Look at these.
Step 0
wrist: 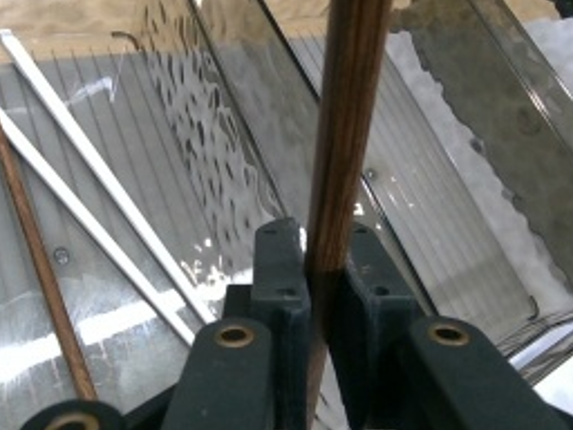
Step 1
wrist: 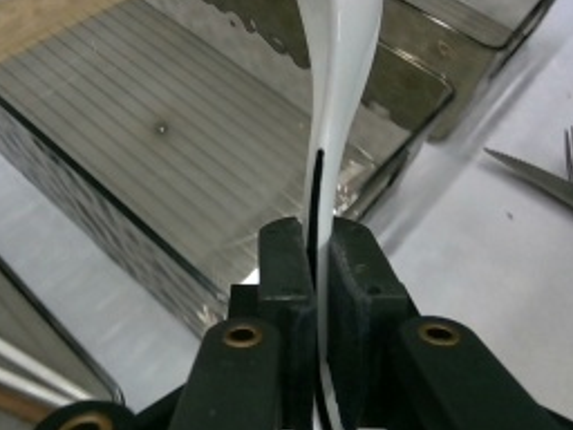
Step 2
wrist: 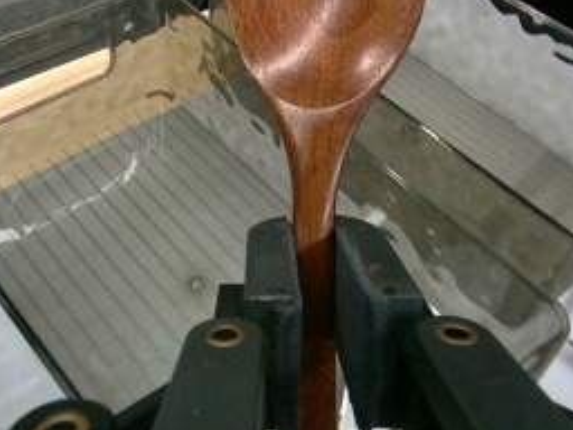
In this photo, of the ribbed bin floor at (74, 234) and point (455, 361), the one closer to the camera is point (455, 361).
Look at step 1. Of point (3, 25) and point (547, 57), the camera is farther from point (547, 57).
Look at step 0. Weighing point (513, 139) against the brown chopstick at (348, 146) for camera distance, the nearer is the brown chopstick at (348, 146).
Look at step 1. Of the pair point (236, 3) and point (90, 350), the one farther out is point (236, 3).
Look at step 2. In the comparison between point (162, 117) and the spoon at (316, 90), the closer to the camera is the spoon at (316, 90).
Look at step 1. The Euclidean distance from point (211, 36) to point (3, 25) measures 5.2 inches.
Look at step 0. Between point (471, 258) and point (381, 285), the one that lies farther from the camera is point (471, 258).
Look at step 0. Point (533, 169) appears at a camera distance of 11.9 inches.
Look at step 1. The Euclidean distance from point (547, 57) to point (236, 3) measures 9.5 inches.
